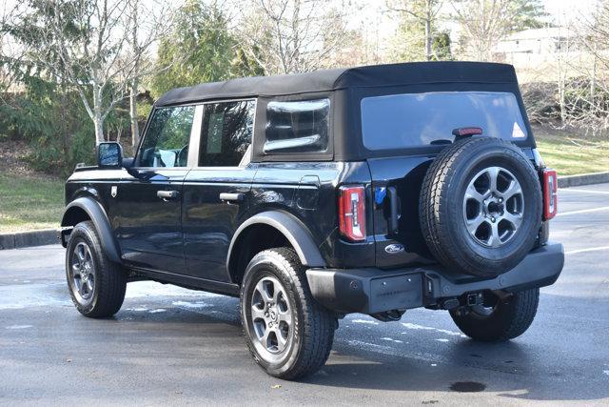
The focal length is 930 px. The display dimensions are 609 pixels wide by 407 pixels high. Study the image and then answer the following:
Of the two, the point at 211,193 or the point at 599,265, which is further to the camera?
the point at 599,265

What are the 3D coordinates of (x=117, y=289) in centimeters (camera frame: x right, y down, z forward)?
(-152, 70, 759)

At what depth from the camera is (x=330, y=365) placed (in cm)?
599

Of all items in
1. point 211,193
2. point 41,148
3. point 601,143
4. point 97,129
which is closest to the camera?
point 211,193

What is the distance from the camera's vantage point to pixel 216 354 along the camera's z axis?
250 inches

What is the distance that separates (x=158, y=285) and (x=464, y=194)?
4924 mm

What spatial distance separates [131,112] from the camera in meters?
23.6

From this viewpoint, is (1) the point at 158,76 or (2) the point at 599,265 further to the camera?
(1) the point at 158,76

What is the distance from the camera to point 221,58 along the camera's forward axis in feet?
88.7

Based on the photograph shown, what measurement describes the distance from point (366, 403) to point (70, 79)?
618 inches

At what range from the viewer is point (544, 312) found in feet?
24.8

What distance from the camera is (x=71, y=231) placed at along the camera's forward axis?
8.08 metres

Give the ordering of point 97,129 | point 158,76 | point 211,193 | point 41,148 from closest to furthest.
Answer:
1. point 211,193
2. point 97,129
3. point 41,148
4. point 158,76

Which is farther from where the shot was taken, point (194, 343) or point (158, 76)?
point (158, 76)

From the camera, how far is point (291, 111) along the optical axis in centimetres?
579

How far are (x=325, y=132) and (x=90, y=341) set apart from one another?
2602 millimetres

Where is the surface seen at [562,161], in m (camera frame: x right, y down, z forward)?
(7.38, -1.20, 26.62)

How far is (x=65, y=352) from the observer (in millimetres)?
6500

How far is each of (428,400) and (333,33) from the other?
17.3 meters

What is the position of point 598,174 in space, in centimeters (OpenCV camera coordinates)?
(717, -70, 2278)

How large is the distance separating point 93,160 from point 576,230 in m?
12.4

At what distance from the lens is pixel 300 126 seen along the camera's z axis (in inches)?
225

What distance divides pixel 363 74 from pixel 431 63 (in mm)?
535
